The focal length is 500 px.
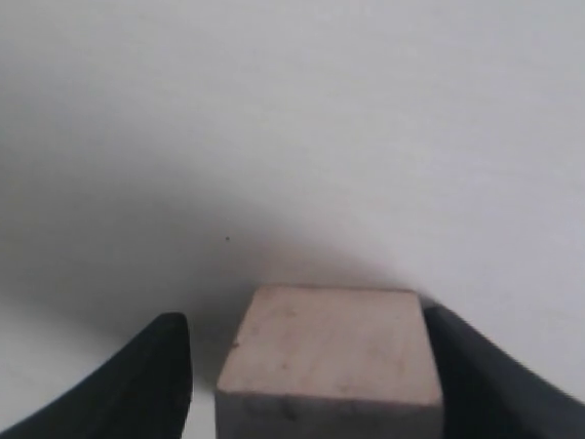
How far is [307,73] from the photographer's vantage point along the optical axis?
109 millimetres

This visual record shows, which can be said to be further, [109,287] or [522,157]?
[109,287]

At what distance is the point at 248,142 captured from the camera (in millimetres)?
115

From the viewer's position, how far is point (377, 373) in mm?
91

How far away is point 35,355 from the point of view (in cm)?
14.2

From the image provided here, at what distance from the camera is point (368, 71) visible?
10.7cm

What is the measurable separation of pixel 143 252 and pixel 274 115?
48mm

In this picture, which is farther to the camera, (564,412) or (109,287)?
(109,287)

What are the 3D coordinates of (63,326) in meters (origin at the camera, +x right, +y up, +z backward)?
(-0.061, -0.029, -0.138)

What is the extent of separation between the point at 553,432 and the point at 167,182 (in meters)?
0.09

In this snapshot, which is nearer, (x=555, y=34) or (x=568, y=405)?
(x=568, y=405)

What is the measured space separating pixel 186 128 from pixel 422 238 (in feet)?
0.20

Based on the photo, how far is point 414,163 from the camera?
11.2 centimetres

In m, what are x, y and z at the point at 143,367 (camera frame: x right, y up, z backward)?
(-0.026, -0.026, -0.091)

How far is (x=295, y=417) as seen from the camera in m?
0.09

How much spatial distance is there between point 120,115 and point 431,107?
0.229ft

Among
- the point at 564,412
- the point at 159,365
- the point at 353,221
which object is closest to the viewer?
the point at 564,412

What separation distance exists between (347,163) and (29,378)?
10.8cm

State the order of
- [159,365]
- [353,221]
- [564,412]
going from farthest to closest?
1. [353,221]
2. [159,365]
3. [564,412]

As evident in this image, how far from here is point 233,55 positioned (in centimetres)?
10.9

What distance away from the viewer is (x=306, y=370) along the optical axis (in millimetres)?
92

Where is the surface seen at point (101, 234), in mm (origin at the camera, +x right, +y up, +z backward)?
(-47, -4, -127)
